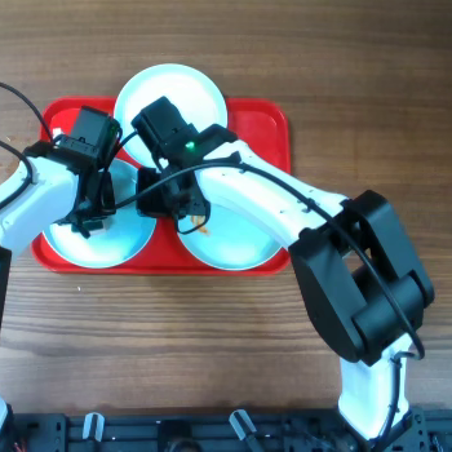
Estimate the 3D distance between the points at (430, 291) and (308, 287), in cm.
10.7
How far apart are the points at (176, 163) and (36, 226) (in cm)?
18.2
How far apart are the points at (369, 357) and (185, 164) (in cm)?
26.9
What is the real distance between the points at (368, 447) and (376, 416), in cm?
6.7
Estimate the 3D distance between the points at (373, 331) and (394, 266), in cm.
5.7
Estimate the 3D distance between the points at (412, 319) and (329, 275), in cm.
9.9
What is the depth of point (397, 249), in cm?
49.4
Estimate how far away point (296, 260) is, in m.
0.49
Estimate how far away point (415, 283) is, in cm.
50.2
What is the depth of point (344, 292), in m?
0.48
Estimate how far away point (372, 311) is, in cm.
49.4
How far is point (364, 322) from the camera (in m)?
0.49
